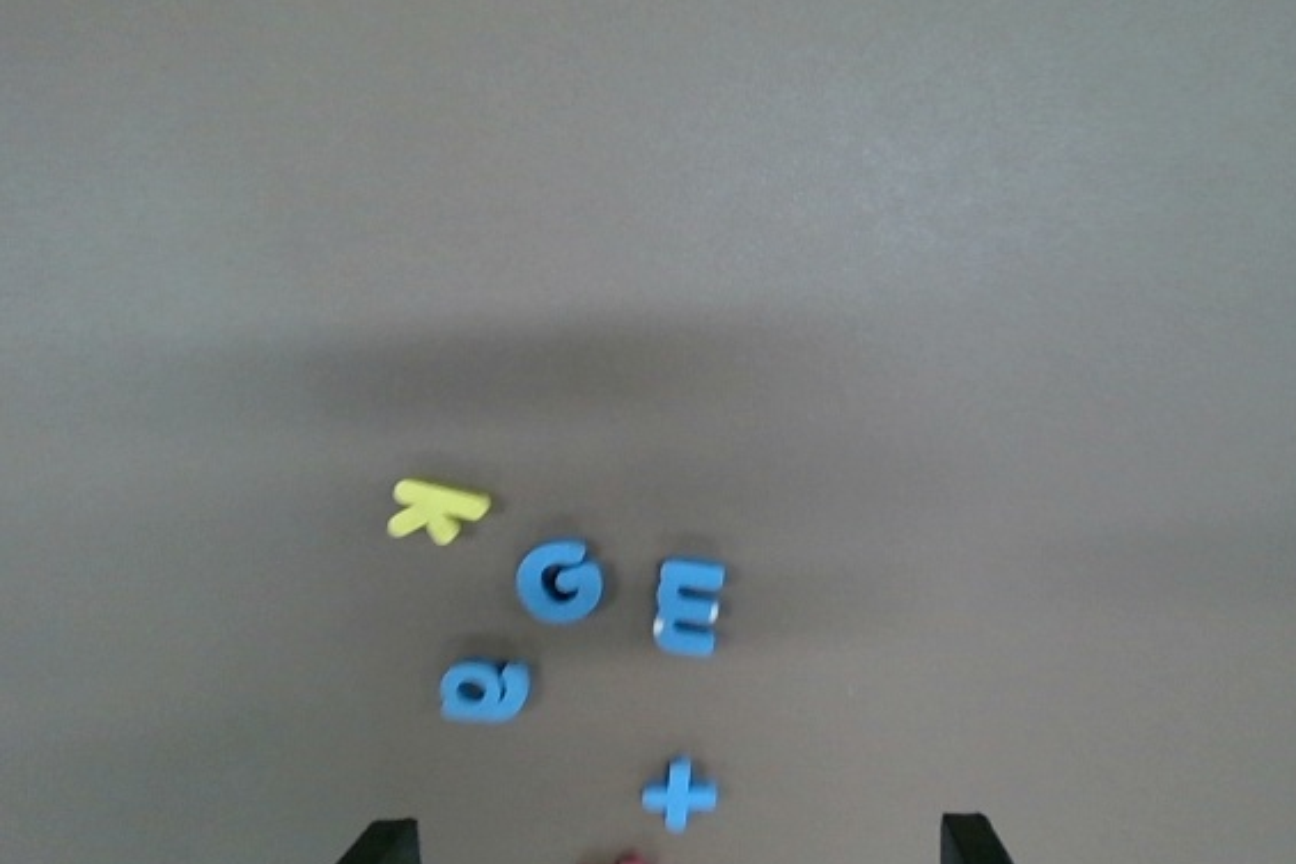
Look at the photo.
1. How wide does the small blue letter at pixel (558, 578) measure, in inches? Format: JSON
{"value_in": 1.3}
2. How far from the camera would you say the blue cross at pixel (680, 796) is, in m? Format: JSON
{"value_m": 0.359}
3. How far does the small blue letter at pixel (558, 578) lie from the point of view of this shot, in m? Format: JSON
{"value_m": 0.335}
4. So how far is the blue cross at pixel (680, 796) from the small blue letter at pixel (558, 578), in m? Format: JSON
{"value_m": 0.103}
